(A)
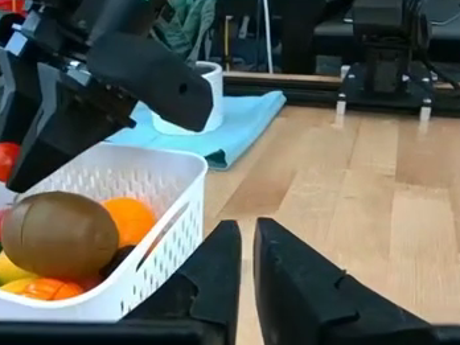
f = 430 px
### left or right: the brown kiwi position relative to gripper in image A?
left

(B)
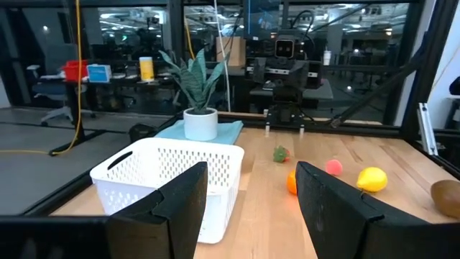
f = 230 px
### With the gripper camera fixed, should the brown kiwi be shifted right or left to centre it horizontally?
left

